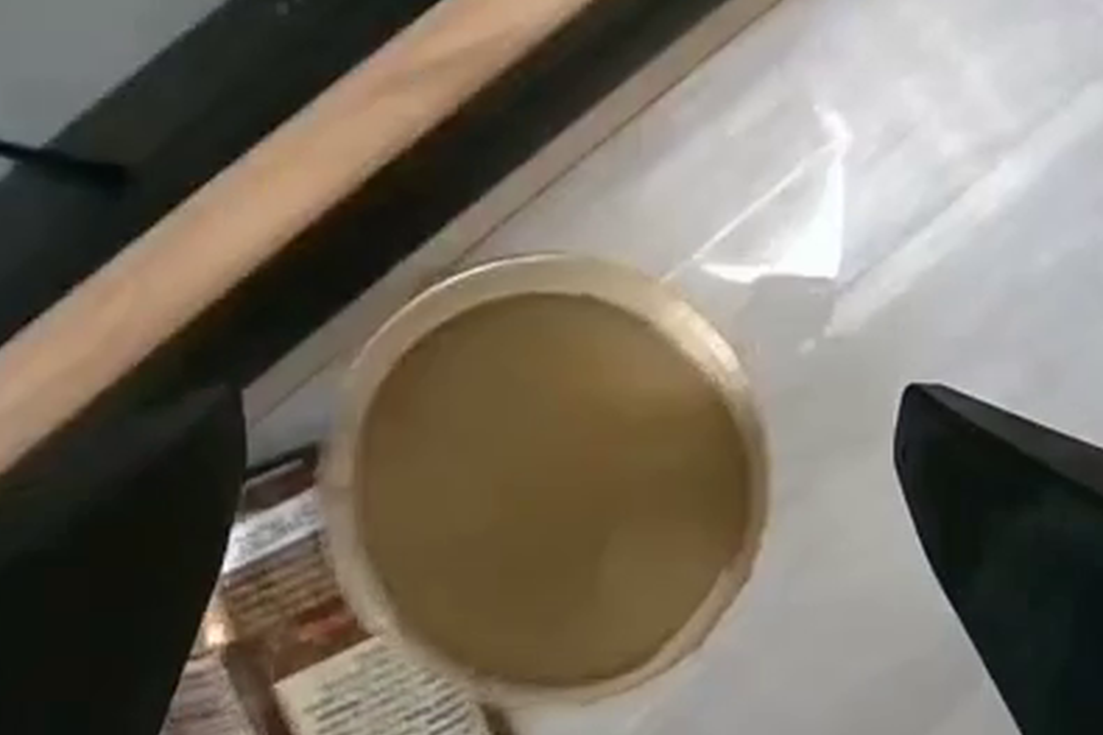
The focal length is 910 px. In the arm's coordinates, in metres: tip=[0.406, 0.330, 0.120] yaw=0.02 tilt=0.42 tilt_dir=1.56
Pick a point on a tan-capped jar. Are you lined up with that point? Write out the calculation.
Tan-capped jar: at (548, 473)
Spot straight below the gripper: (573, 423)
Gap right in the picture ≈ -0.003 m
Gap up in the picture ≈ -0.006 m
Picture right, in the arm's axes = (cos(yaw), sin(yaw)) = (cos(0.02), sin(0.02)) = (1.000, 0.020)
Picture up, in the arm's axes = (-sin(yaw), cos(yaw)) = (-0.020, 1.000)
Move = gap right × picture right + gap up × picture up = -0.003 × (1.000, 0.020) + (-0.006) × (-0.020, 1.000) = (-0.003, -0.006) m
Target = tip + move = (0.406, 0.330) + (-0.003, -0.006) = (0.403, 0.324) m
Length of the move = √((-0.003)² + (-0.006)²) = 0.007 m
Lined up (within 0.02 m)? 0.007 < 0.02, so yes
